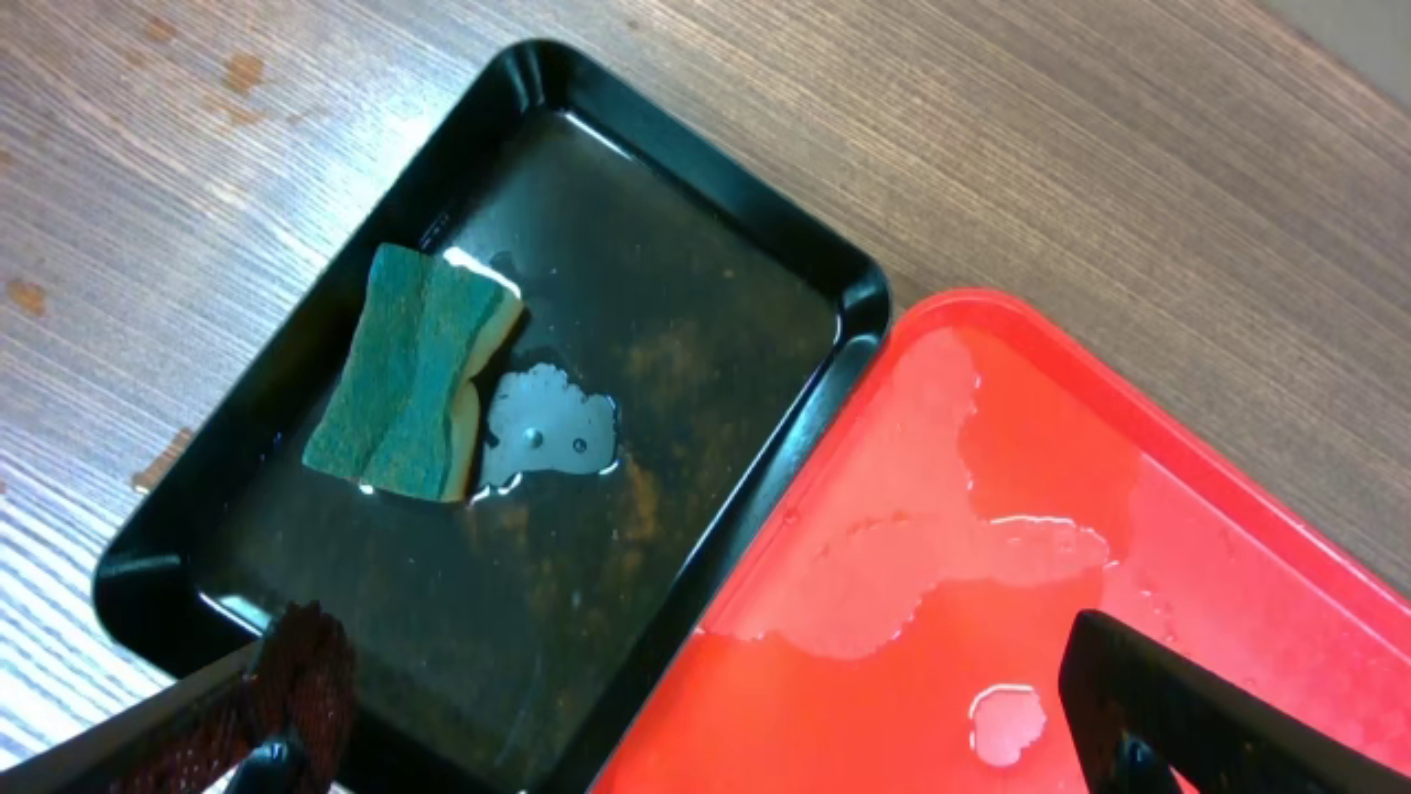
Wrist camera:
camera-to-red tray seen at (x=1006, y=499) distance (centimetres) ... 33
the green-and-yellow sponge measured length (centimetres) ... 9
